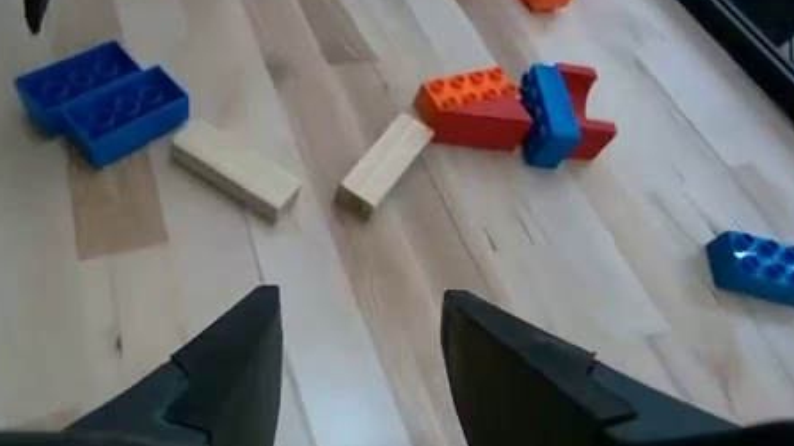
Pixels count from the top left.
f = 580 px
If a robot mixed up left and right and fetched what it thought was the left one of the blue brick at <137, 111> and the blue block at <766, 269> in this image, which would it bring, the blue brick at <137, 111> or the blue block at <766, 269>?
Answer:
the blue block
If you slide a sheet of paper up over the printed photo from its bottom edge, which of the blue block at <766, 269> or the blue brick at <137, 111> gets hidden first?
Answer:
the blue block
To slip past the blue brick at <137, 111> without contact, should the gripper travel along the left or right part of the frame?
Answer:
right
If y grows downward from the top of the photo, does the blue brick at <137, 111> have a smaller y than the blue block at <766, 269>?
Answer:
yes
